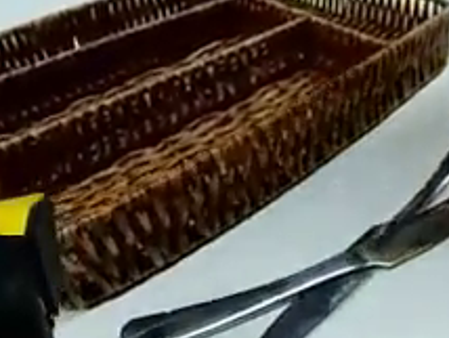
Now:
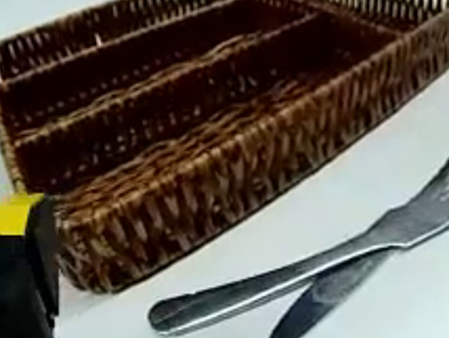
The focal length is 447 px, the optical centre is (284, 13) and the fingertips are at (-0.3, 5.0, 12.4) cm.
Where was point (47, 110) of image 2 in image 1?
[20, 114]
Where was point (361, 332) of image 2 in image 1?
out of view
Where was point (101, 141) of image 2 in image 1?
[74, 150]
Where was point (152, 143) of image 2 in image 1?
[127, 152]
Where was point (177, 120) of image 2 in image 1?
[153, 128]
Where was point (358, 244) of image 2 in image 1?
[340, 262]
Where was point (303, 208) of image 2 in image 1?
[281, 225]
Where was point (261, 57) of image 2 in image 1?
[240, 64]
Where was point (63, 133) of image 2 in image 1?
[36, 140]
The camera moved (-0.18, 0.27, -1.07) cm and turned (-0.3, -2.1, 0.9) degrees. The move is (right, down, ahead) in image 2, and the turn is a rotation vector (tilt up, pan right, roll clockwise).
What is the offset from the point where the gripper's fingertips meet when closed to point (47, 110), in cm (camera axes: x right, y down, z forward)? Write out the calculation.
Same point in image 1: (20, 114)
Lens distortion: too large to triangulate
Estimated depth: about 29.5 cm
Right of the camera: about -17.8 cm
Down from the camera: about 7.3 cm
From the fingertips = (right, down, depth) - fingertips = (-17.8, 7.3, 29.5) - (-0.3, 5.0, 12.4) = (-17.5, 2.3, 17.1) cm
Would the fingertips close on that exact spot? no
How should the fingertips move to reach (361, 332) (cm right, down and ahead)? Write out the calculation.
Same point in image 1: out of view, so can't triangulate
Estimated depth: about 15.5 cm
Right of the camera: about 3.3 cm
Down from the camera: about 13.8 cm
From the fingertips = (right, down, depth) - fingertips = (3.3, 13.8, 15.5) - (-0.3, 5.0, 12.4) = (3.6, 8.8, 3.1) cm
Would the fingertips close on that exact spot? no
